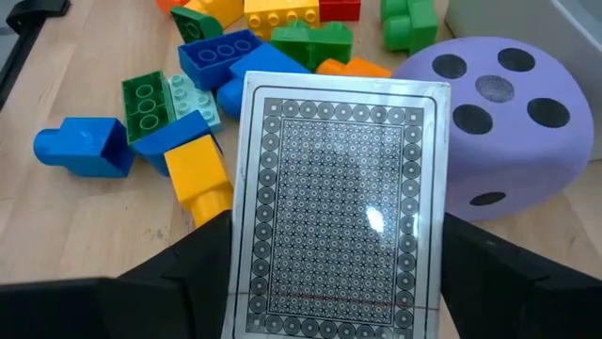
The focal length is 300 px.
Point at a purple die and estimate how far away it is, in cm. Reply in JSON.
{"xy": [521, 131], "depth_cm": 12.4}
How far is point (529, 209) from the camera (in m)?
0.192
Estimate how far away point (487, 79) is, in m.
0.138
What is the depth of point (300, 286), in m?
0.089
